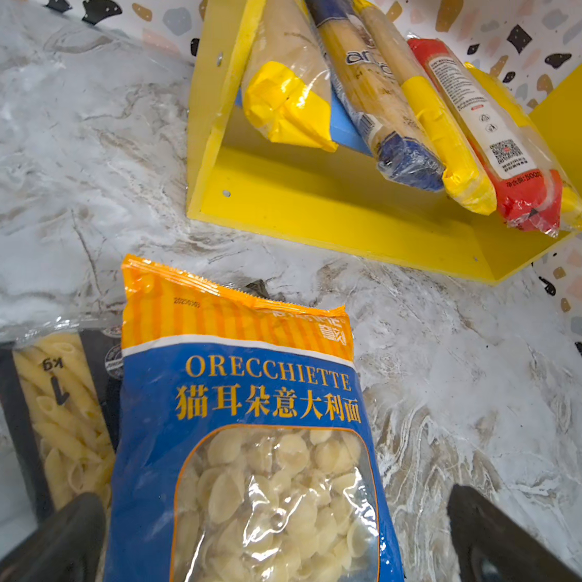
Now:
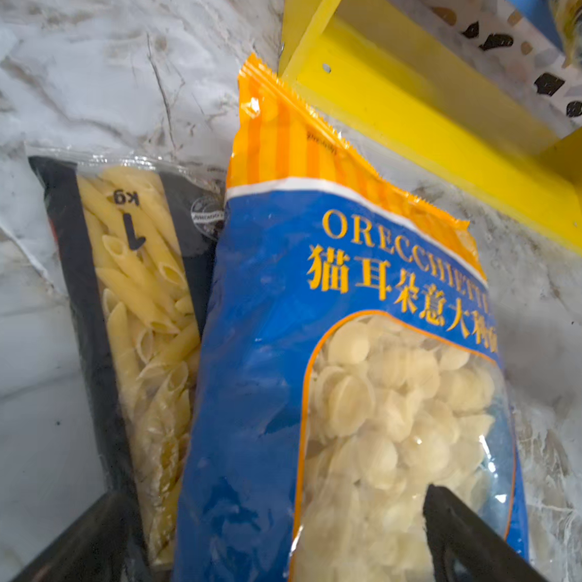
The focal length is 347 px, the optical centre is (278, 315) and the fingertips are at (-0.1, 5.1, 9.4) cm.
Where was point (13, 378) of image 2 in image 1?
out of view
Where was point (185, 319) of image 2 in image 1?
[106, 448]
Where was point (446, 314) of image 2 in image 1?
[298, 406]
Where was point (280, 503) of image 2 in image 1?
out of view
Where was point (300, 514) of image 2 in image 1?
out of view
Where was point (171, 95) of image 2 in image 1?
[95, 252]
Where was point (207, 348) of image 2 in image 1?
[115, 475]
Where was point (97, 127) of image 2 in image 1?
[34, 296]
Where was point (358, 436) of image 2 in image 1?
[237, 518]
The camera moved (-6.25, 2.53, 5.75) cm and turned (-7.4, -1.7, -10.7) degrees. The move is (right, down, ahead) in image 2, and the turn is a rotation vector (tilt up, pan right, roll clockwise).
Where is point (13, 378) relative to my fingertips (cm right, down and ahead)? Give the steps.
Match in image 1: out of view, so can't triangulate
Estimated depth ≈ 16.6 cm
Right of the camera ≈ -12.7 cm
Down from the camera ≈ 2.7 cm
Offset = (right, down, depth) - fingertips = (-12.7, 2.7, 16.6) - (-0.1, 5.1, 9.4) = (-12.6, -2.4, 7.2) cm
Between the fingers? no
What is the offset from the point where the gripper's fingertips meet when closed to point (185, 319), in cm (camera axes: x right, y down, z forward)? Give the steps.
Match in image 1: (106, 448)
Lens distortion: small
Without the rotation = (106, 448) rotated by (7.4, 1.7, 10.7) degrees = (108, 366)
Parallax in x = 108 - 185 = -77 px
Pixels from centre = 108 - 278 = -170 px
Depth = (focal length · move right - pixels from centre · move ahead) / parallax = (347 · (-6.25) - (-170) · 5.75) / (-77) = (-2168.75 - (-977.5)) / (-77) = -1191.25 / (-77) = 15.5 cm
Right of the camera = (x - centre x) · depth / focal length = (185 - 278) · 15.5 / 347 = -4.2 cm
Down from the camera = (y - centre y) · depth / focal length = (319 - 315) · 15.5 / 347 = 0.2 cm
Offset = (right, down, depth) - fingertips = (-4.2, 0.2, 15.5) - (-0.1, 5.1, 9.4) = (-4.1, -4.9, 6.1) cm
Between the fingers? no
